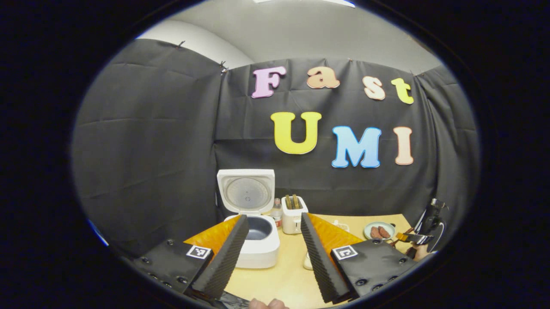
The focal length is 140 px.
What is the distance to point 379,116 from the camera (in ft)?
2.38

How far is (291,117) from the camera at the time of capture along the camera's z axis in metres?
0.96

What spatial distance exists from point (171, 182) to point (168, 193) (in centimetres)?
9.4

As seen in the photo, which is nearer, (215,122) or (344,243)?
(344,243)

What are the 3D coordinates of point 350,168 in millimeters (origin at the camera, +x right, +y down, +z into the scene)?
(518, 82, 848)

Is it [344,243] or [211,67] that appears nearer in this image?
[344,243]

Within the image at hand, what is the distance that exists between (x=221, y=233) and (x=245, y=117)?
3.712ft

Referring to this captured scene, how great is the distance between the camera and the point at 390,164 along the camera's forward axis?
2.367ft

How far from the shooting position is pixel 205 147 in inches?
42.04

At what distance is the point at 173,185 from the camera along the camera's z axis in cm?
75.2

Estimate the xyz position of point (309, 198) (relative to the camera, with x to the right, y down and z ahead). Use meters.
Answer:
(0.257, 0.351, 0.985)

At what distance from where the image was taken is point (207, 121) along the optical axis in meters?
1.09

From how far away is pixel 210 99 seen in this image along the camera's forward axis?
3.645 ft

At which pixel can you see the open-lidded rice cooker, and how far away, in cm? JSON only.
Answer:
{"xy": [251, 223], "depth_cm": 62.7}

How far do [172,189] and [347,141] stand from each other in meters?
1.27

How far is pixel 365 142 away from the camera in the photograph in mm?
793

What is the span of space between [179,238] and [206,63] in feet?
6.03

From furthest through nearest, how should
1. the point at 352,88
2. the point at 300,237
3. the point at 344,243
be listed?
1. the point at 352,88
2. the point at 300,237
3. the point at 344,243
